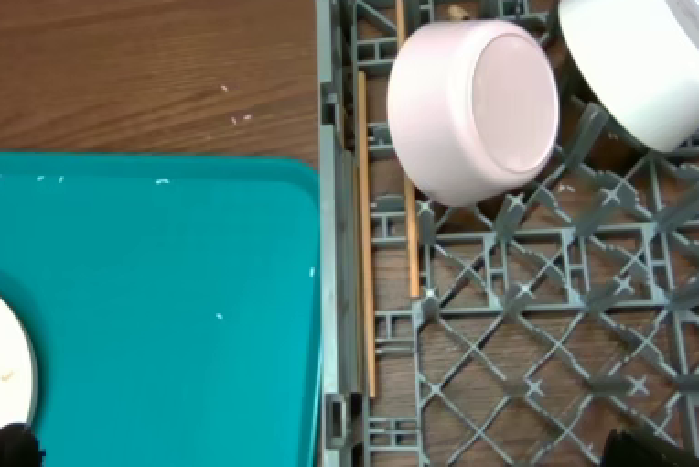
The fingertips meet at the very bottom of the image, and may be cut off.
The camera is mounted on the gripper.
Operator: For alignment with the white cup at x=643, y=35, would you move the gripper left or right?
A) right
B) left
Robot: A)
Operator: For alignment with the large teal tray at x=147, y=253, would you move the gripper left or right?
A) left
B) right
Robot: A)
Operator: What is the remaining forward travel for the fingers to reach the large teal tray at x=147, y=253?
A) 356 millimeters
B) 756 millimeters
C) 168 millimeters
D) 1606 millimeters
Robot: A)
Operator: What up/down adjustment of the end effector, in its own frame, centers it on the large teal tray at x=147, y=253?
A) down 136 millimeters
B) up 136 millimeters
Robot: A)
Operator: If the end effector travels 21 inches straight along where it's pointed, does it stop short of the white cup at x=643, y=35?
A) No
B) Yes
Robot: A)
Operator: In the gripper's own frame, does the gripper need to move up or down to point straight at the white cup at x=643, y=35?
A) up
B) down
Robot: A)
